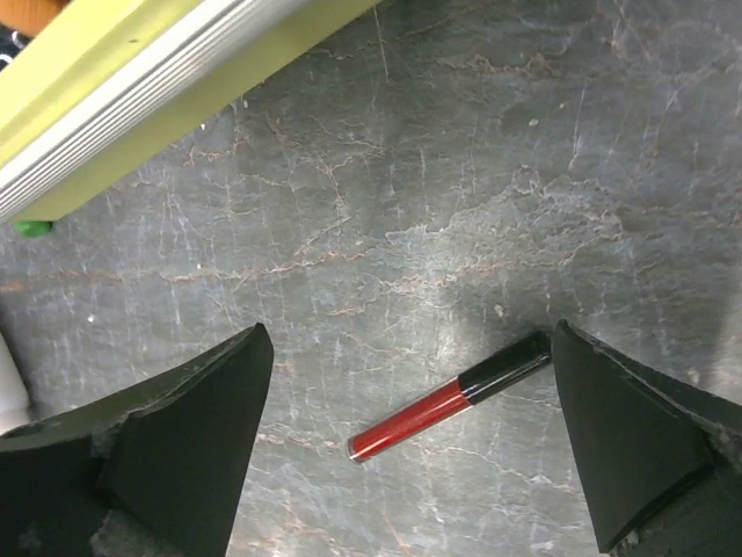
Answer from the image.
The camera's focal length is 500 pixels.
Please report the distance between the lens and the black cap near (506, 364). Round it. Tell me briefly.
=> 8 in, roughly.
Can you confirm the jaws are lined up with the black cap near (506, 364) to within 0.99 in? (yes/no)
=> no
